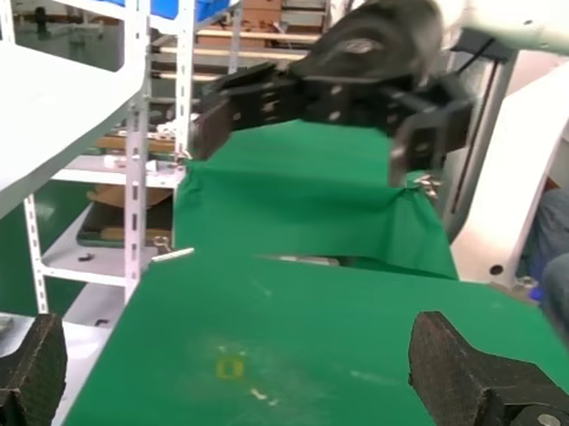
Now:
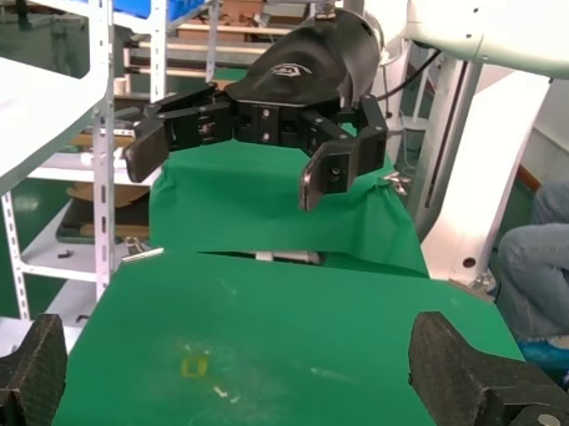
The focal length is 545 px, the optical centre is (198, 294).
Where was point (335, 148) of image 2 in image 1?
[423, 121]
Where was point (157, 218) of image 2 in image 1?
[182, 220]
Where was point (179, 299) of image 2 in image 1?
[211, 299]
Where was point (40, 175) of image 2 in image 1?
[64, 176]
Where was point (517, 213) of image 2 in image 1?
[541, 221]
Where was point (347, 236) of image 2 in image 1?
[375, 240]
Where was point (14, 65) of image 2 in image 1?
[46, 57]
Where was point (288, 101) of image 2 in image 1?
[361, 76]
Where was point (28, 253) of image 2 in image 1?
[48, 256]
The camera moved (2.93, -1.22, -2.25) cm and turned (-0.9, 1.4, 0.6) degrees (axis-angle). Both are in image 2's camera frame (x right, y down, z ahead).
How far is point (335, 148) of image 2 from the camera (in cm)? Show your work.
Same point in image 1: (423, 121)
Lens distortion: small
With the camera's turn undone = (423, 121) rotated by (0.9, -1.4, -0.6) degrees = (407, 111)
Shift in x = 407 − 335 = 72 px
Pixels from centre = 407 − 198 = 209 px
Depth = (focal length × move right − pixels from centre × move ahead) / shift = (545 × 2.93 − 209 × (-2.25)) / 72 = (1596.85 − (-470.25)) / 72 = 2067.1 / 72 = 28.7 cm
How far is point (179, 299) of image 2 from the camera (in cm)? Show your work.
Same point in image 1: (211, 299)
Lens distortion: small
With the camera's turn undone = (211, 299) rotated by (0.9, -1.4, -0.6) degrees = (198, 290)
Shift in x = 198 − 179 = 19 px
Pixels from centre = 198 − 198 = 0 px
Depth = (focal length × move right − pixels from centre × move ahead) / shift = (545 × 2.93 − 0 × (-2.25)) / 19 = (1596.85 − 0) / 19 = 1596.85 / 19 = 84.0 cm
